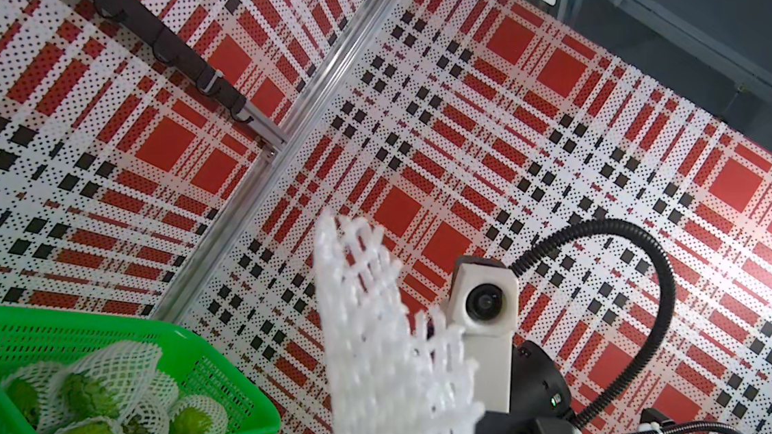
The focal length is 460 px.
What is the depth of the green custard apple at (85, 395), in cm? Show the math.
True span ~ 5.4 cm
Edges: (62, 397), (111, 393)
Span in pixels = sqrt((111 - 62)**2 + (397 - 393)**2) = 49 px
Depth = focal length * true span / span in pixels = 460 * 5.4 / 49 = 50.7 cm
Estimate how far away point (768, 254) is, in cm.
79.8
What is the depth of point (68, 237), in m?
0.646
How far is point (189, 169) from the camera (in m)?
0.748
